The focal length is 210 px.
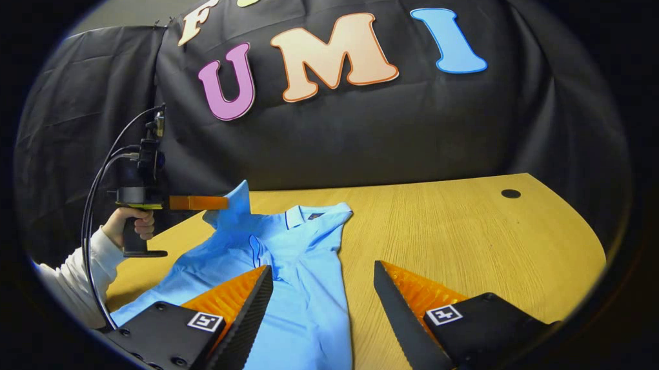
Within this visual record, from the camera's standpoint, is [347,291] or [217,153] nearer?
[347,291]

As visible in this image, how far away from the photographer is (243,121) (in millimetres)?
649

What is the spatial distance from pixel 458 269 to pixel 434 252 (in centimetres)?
6.0

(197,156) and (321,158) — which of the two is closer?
(321,158)

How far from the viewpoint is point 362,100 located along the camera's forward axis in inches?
21.23

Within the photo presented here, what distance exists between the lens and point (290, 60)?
531 mm

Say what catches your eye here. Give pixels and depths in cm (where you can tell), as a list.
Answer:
- tabletop (510, 193)
- light blue polo shirt (302, 308): 23.0 cm
- white sleeve (73, 279)
- wooden table (476, 244): 26.8 cm

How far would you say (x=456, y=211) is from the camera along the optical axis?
38.2 cm

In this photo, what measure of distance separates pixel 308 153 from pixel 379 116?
255 mm

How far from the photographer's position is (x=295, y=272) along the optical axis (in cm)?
29.0

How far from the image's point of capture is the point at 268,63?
54.6 cm

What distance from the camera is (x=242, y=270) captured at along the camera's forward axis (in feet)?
1.04

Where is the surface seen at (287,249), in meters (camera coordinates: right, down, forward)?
(-0.078, 0.138, 0.366)

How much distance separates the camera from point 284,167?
695 mm

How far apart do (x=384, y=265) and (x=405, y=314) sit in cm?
5.5

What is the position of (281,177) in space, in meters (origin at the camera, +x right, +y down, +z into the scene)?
(-0.168, -0.029, 0.715)

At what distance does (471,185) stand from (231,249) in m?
0.62

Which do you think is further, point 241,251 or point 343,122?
point 343,122
